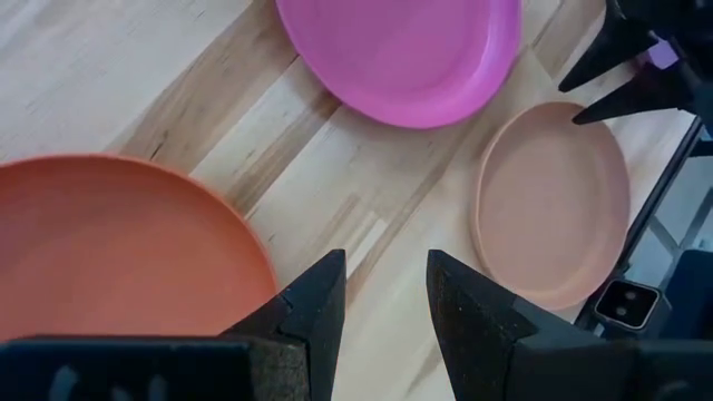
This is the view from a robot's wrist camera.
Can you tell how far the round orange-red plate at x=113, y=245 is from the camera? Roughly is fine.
About 21 cm from the camera.
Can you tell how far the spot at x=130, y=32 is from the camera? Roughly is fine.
About 22 cm from the camera.
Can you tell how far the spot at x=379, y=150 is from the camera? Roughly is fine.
About 28 cm from the camera.
